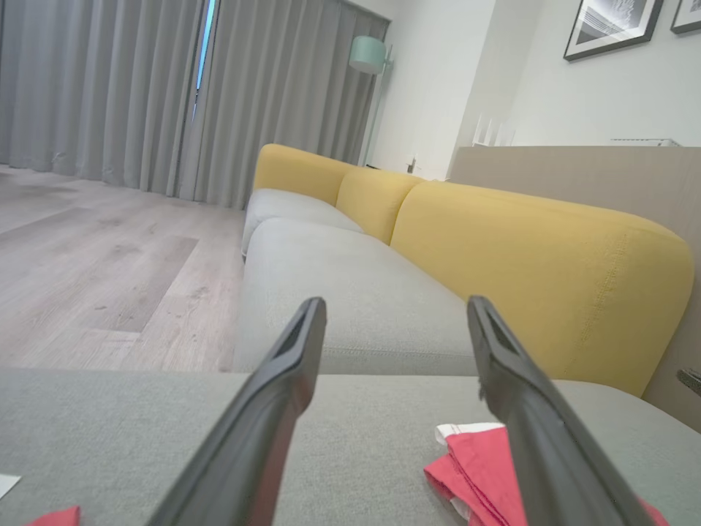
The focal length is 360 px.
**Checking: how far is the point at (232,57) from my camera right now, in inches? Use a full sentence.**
The camera is separated from the point at (232,57) by 124.4 inches.

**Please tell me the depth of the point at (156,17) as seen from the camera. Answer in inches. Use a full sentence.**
The distance between the lens and the point at (156,17) is 117.0 inches.

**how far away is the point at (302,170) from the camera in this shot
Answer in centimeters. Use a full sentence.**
From the lens, the point at (302,170) is about 270.2 centimeters away.

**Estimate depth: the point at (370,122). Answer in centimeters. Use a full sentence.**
The point at (370,122) appears at a camera distance of 340.6 centimeters.

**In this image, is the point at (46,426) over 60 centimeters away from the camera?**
No.

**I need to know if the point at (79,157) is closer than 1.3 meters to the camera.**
No.

